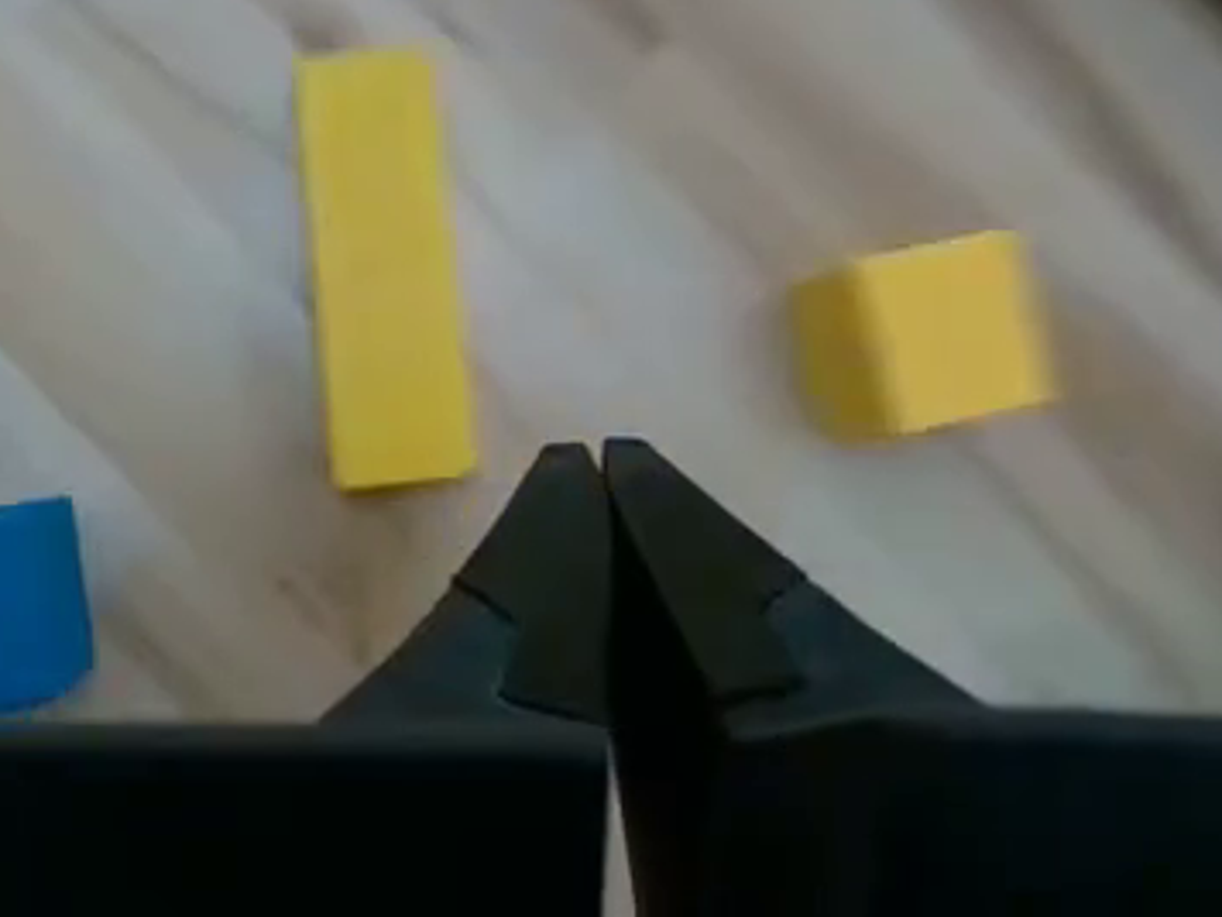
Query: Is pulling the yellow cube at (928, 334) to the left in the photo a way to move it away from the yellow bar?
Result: no
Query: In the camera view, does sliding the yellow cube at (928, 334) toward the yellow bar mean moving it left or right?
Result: left
